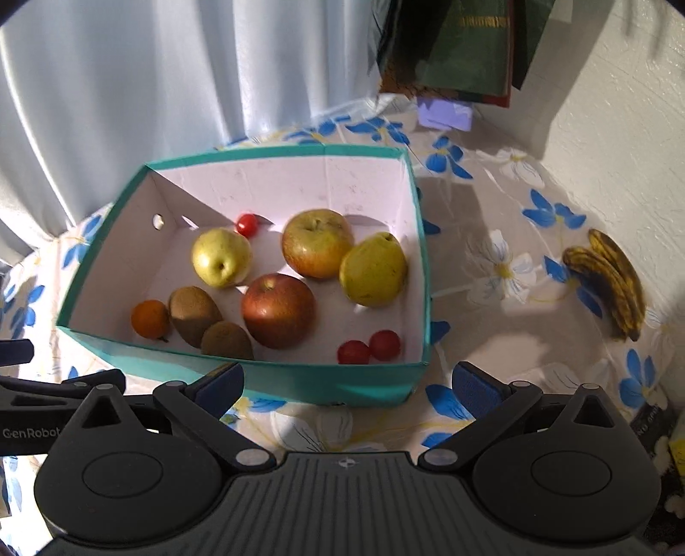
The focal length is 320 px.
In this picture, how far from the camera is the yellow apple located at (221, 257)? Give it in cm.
About 28.3 centimetres.
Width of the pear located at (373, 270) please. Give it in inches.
About 2.4 inches.
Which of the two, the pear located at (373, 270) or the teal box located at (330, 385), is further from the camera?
The pear.
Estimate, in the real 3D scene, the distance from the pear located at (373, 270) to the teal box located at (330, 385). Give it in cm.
About 10.2 centimetres.
